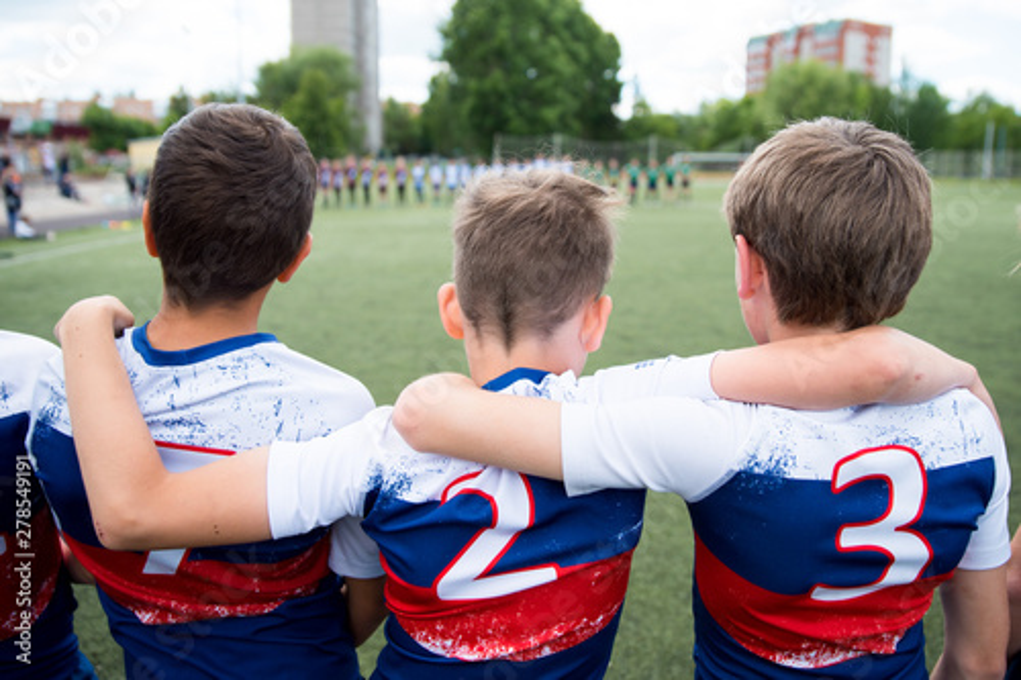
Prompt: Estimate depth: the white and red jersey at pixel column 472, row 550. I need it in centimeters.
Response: ~93.8cm.

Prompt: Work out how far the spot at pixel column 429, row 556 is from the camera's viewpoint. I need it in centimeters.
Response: ~94.6cm.

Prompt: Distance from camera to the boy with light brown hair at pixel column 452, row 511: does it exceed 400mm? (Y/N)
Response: Y.

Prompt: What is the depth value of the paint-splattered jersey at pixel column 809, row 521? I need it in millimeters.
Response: ~935mm.

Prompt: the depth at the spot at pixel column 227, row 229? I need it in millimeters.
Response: ~1053mm.

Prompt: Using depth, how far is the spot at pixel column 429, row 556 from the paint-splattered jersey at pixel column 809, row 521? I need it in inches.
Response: ~13.8in.

